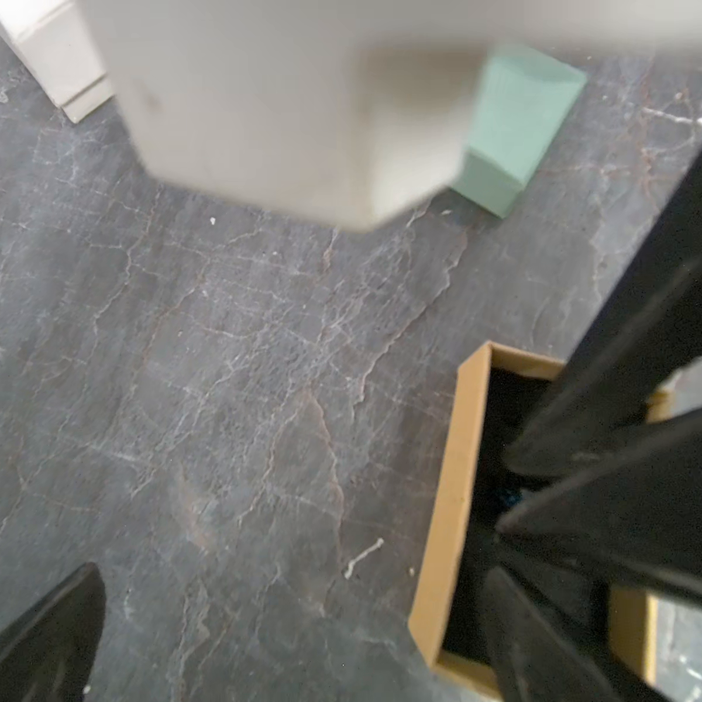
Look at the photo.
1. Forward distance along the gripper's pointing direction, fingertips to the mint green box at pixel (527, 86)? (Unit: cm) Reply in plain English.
The forward offset of the mint green box at pixel (527, 86) from the gripper's fingertips along the tool axis is 10.0 cm.
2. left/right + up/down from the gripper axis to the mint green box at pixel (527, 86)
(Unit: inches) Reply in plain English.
The sideways and vertical offset from the gripper's axis to the mint green box at pixel (527, 86) is 3.2 in to the right and 4.1 in up.
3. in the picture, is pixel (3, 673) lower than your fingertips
Yes.
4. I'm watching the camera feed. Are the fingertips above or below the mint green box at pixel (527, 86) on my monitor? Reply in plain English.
In the image, the fingertips are below the mint green box at pixel (527, 86).
